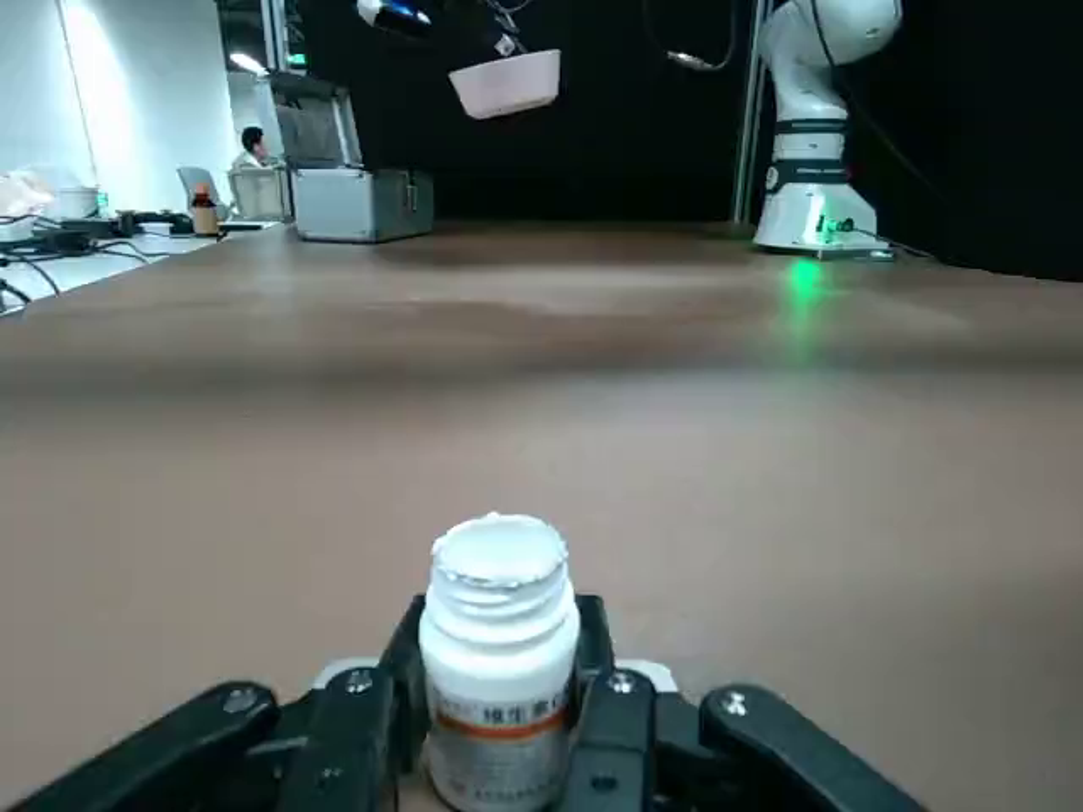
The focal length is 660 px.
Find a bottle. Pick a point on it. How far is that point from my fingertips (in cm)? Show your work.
Where the fingertips would meet: at (509, 628), depth ≈ 15.6 cm
Bottle: at (498, 635), depth ≈ 12.2 cm
Forward = object depth - fingertip depth = 12.2 - 15.6 = -3.4 cm
Right of the fingertips ≈ 0.0 cm
Down from the fingertips ≈ -1.0 cm
Total distance = sqrt(forward^2 + right^2 + down^2) = sqrt((-3.4)^2 + 0.0^2 + (-1.0)^2) = 3.5 cm
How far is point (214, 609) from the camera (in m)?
0.199
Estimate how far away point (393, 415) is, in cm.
35.8
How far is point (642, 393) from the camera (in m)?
0.397
